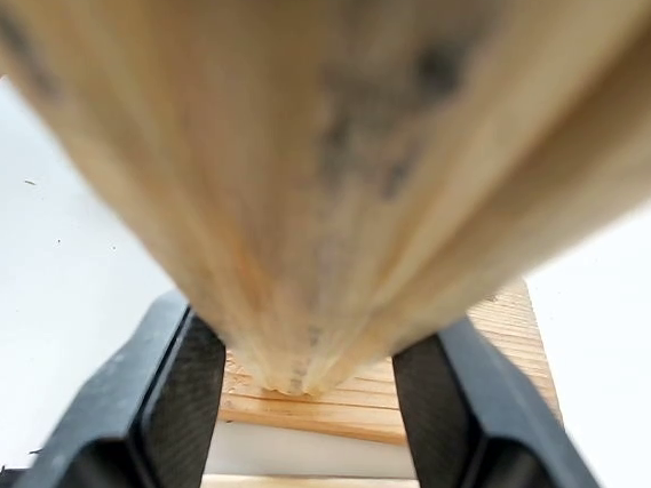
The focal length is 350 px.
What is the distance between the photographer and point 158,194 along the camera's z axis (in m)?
0.042

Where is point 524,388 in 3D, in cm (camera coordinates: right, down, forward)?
(3.3, 2.4, 5.8)

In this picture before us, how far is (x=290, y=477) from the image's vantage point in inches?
4.94

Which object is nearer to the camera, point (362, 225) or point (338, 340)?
point (362, 225)

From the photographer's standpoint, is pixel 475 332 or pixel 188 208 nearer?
pixel 188 208

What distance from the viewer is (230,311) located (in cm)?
6.0

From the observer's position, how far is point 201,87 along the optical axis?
0.033m

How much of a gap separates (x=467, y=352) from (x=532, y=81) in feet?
0.150

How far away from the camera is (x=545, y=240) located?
4.6 centimetres

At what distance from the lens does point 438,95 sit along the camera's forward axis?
34 millimetres

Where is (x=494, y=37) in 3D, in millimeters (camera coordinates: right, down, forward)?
(15, -18, 32)

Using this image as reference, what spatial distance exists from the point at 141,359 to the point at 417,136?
57mm

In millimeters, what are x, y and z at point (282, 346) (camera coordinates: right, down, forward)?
(-9, 21, 68)

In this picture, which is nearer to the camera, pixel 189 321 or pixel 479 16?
pixel 479 16

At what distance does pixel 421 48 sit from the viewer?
3.1 cm

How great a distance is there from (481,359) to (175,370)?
0.054 metres

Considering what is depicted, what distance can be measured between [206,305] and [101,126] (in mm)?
33

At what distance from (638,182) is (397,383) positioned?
0.061 m

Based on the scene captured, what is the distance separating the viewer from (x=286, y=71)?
32 mm

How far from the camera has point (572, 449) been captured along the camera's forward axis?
50mm

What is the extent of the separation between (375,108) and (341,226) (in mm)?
14
